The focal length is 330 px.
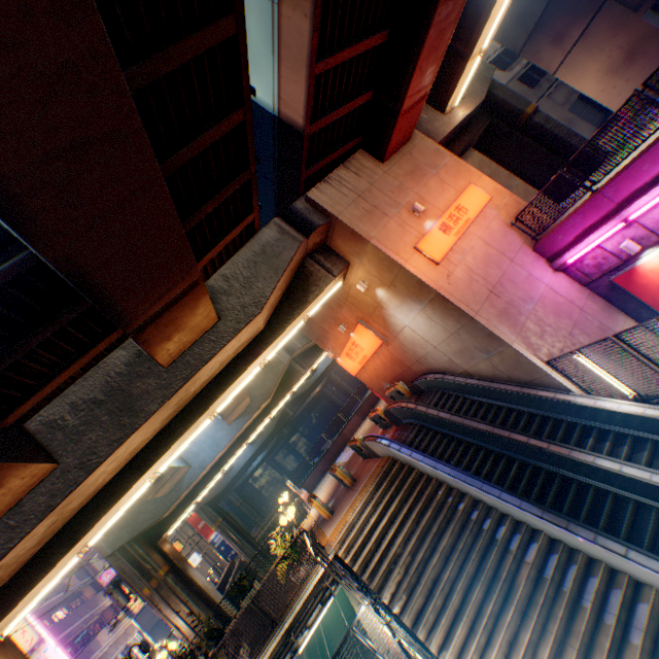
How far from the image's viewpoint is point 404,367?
17.1 m

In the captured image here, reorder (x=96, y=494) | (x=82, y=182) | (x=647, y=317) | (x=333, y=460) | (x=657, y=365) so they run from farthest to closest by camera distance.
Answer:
(x=333, y=460) → (x=647, y=317) → (x=96, y=494) → (x=657, y=365) → (x=82, y=182)

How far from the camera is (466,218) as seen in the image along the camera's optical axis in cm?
1288

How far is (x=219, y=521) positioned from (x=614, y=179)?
45183 millimetres

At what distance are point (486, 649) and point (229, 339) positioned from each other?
10223 millimetres

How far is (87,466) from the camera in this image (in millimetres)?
8305

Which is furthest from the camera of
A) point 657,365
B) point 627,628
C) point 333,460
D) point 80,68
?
point 333,460

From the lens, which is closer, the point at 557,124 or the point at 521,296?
the point at 521,296

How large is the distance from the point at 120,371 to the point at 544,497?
12.8m

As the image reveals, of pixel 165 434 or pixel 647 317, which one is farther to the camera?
pixel 647 317

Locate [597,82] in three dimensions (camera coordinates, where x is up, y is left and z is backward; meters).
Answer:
(17.42, -18.95, -23.28)

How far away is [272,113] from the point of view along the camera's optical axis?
10.6m

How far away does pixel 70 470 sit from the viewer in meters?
8.23

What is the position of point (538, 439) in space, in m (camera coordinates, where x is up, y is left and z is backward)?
(-3.34, -6.34, -10.02)

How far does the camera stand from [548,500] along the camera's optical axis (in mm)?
9625

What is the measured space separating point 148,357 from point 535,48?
32803 mm

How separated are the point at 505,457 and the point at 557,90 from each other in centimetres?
3573

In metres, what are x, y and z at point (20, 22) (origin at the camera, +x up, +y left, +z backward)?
(2.81, 2.83, -3.01)

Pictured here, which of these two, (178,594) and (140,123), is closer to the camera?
(140,123)

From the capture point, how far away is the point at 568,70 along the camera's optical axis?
23.8 metres

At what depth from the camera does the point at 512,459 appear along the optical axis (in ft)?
36.7

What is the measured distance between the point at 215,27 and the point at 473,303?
33.0 ft

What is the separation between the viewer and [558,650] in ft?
23.8
